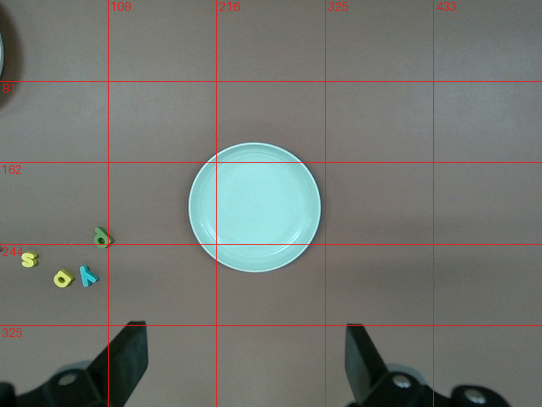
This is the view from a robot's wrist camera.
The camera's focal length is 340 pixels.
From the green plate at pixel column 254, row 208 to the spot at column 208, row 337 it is 23.9 centimetres.
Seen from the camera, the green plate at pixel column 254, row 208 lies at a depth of 53.0 centimetres.
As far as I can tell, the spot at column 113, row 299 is 56.3 centimetres from the camera.
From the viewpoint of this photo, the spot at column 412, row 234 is 54.1 centimetres away.
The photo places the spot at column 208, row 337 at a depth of 57.4 centimetres.
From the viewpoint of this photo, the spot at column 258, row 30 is 49.2 centimetres away.
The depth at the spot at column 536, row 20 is 49.0 centimetres.
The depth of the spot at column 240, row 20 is 49.0 centimetres.
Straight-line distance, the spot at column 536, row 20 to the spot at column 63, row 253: 79.8 centimetres.
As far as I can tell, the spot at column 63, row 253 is 55.0 centimetres from the camera.
